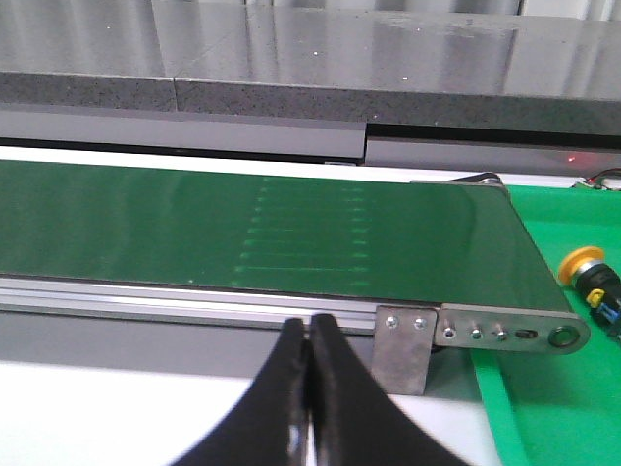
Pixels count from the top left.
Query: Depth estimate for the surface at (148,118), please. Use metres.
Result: 0.576
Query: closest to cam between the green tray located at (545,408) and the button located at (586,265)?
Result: green tray
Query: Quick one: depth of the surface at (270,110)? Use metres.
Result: 0.547
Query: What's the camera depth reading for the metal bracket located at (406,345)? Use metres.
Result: 0.282
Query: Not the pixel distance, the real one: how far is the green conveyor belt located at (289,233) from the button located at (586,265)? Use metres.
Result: 0.228
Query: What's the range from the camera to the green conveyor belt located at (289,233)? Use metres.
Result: 0.326
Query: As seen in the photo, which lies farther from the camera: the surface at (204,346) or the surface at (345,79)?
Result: surface at (345,79)
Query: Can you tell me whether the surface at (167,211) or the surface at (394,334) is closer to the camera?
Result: surface at (394,334)
